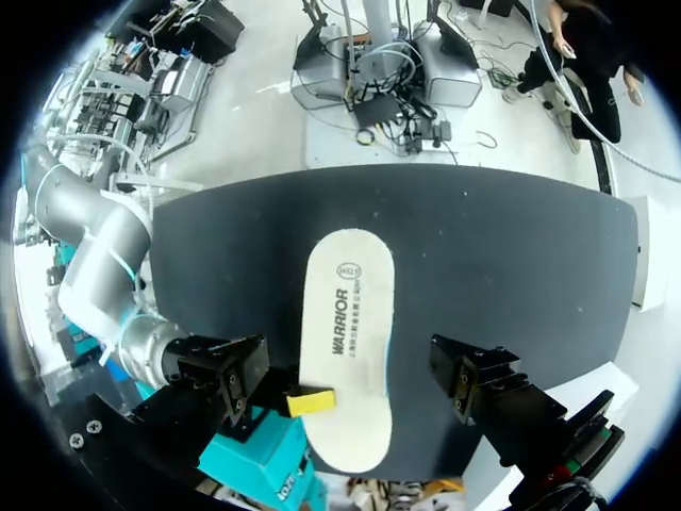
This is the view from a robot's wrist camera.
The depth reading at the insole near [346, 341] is 161 millimeters.
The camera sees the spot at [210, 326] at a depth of 380 millimeters.
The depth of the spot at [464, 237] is 263 millimeters.
